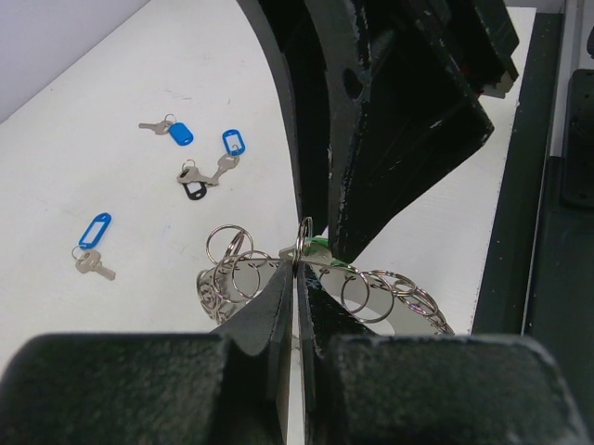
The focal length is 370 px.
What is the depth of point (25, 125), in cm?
54.2
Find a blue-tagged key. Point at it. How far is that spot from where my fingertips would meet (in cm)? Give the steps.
Where the fingertips would meet: pixel (294, 270), depth ≈ 14.9 cm
Blue-tagged key: pixel (91, 236), depth ≈ 38.8 cm
Ahead = object depth - fingertip depth = 38.8 - 14.9 = 23.9 cm
Right of the fingertips ≈ -22.1 cm
Down from the fingertips ≈ -0.8 cm
Straight-line distance = √(ahead² + right² + down²) = √(23.9² + (-22.1)² + (-0.8)²) = 32.6 cm
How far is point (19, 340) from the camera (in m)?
0.334
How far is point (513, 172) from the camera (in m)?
0.357
